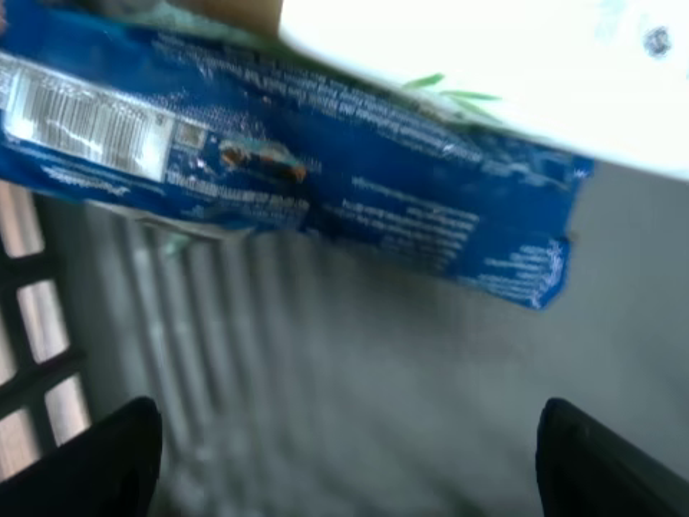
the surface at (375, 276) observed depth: 6.7 in.
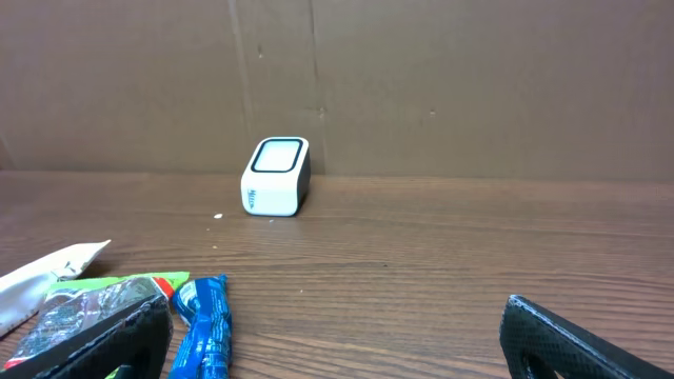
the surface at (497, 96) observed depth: 21.7 in.
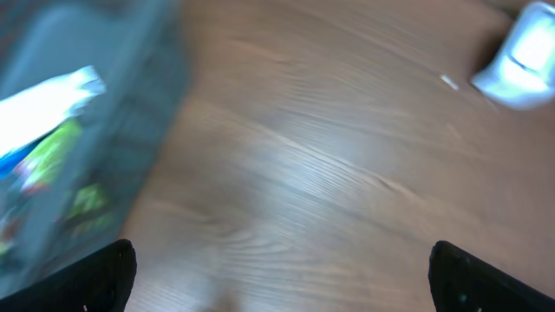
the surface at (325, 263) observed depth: 17.8 in.
